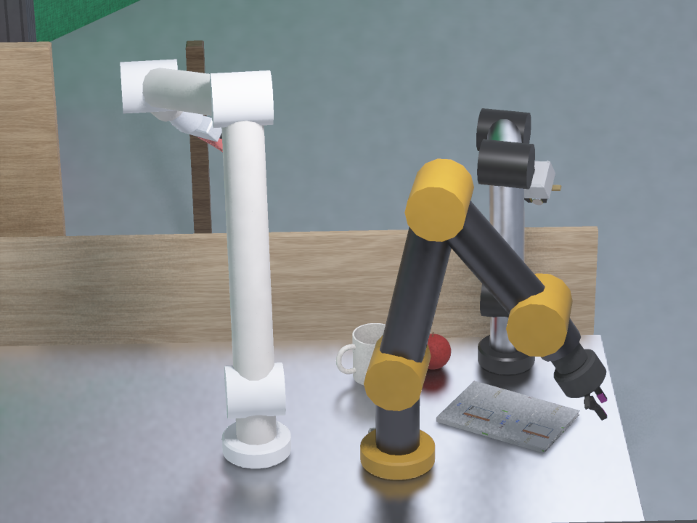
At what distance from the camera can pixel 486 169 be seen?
13.118ft

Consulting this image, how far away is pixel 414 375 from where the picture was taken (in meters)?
3.823

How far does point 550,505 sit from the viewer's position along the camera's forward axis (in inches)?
151.27

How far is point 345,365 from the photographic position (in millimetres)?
4263

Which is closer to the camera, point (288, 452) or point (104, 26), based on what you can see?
point (288, 452)

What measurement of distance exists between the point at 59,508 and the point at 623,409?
2.019 metres

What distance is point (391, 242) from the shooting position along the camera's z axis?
4447mm

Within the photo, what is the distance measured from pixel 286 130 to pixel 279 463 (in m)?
3.097

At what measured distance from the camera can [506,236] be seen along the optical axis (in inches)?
160.82

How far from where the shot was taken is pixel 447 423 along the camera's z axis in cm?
407.1

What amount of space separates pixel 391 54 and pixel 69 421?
3.580 m

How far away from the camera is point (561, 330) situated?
3710 millimetres

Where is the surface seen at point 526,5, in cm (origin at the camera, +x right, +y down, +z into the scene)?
(60.9, -87.8, 786.2)

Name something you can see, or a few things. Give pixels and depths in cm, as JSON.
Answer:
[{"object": "book", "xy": [508, 416], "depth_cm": 407.8}]

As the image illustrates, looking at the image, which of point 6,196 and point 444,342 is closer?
point 444,342

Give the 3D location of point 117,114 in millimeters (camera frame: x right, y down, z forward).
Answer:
(-715, -455, 7084)

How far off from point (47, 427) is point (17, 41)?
116.33 inches

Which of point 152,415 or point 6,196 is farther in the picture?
point 6,196
